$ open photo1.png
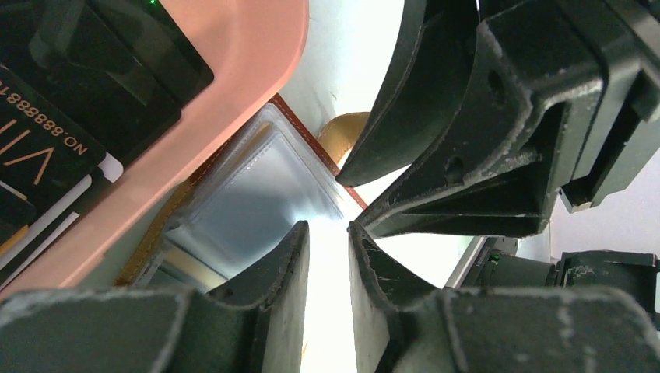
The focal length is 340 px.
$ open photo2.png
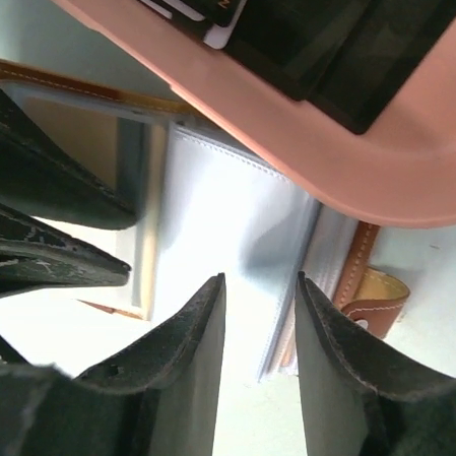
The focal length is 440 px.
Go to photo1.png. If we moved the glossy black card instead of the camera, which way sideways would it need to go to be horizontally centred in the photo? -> right
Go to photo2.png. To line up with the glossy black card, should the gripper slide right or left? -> right
